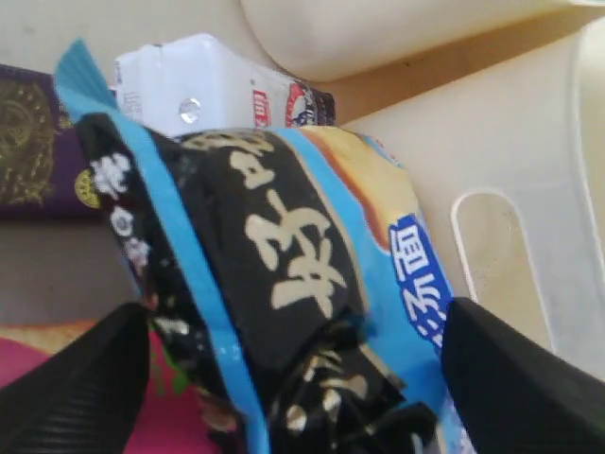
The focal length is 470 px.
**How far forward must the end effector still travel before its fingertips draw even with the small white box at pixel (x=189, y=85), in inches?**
1.9 in

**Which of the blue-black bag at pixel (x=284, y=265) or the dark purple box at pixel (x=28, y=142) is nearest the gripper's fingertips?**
The blue-black bag

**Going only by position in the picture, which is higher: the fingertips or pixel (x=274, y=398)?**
The fingertips

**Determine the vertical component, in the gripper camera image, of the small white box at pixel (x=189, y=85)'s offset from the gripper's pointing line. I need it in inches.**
Up 2.2 in

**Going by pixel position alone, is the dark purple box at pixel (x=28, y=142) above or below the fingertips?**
Above

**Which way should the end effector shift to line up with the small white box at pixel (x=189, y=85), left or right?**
Left

